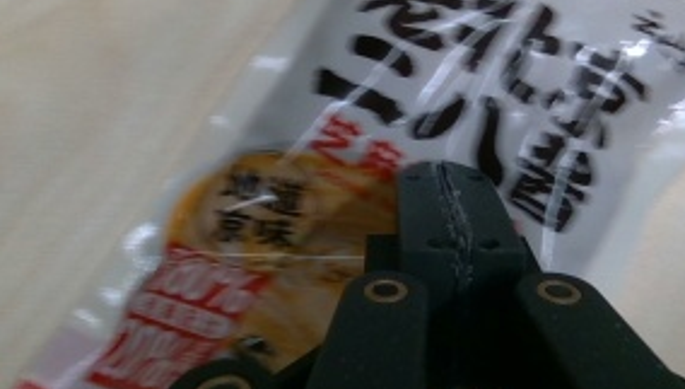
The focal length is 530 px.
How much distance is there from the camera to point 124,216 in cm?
11.5

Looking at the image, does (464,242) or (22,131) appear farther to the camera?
(22,131)

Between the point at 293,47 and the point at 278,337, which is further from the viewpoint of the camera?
the point at 293,47

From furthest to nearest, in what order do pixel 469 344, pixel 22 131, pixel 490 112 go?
pixel 22 131
pixel 490 112
pixel 469 344

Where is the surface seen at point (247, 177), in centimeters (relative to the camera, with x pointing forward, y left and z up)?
(9.5, 1.7, 0.3)

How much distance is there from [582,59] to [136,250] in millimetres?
99

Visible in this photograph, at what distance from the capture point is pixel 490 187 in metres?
0.088

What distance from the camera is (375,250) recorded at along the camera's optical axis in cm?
8.3

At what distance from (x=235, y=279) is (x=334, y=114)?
0.033 metres

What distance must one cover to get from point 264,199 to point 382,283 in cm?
3.2

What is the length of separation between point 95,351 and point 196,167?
0.121 feet

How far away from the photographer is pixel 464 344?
0.076 meters

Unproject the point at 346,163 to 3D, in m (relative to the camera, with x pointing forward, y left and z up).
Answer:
(0.094, -0.001, 0.006)

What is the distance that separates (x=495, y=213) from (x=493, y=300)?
1.4 cm

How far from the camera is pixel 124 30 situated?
120 mm

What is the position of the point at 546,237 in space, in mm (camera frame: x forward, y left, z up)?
(94, -38, -8)

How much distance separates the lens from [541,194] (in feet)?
0.310

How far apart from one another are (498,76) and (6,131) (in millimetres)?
103

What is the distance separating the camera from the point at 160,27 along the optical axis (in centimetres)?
12.0

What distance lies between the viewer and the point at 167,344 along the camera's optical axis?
91 mm

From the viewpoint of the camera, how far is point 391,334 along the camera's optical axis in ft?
0.201

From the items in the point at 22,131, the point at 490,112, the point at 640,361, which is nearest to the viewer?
the point at 640,361

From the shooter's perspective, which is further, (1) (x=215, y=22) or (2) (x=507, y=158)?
(1) (x=215, y=22)
